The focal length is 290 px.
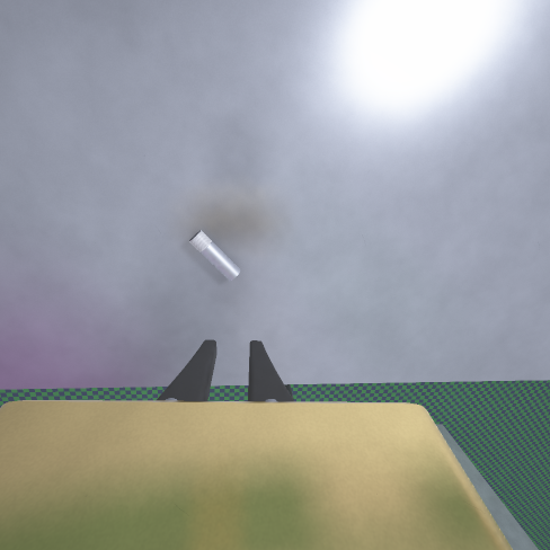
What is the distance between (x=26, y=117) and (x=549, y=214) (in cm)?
45.7

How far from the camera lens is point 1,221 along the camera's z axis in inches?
8.75

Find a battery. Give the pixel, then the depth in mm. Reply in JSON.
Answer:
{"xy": [214, 255], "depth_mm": 241}

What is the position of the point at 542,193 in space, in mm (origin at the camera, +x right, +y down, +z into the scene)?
(250, -77, 273)

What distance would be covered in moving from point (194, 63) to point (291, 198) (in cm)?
12.2

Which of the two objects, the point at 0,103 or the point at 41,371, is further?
the point at 41,371

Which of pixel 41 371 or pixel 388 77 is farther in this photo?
pixel 41 371

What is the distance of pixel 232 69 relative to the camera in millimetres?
203

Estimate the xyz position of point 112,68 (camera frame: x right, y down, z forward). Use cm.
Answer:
(-11.5, -14.7, 19.3)

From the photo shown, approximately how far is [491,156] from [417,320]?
0.17m

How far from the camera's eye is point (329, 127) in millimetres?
227

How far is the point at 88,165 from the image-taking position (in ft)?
0.70

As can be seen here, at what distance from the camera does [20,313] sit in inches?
10.02

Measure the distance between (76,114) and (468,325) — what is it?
1.366 feet

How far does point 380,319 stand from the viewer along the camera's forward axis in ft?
1.00

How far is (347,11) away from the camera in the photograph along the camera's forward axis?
0.20 m

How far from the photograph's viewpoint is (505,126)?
0.24m

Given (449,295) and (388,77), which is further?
(449,295)
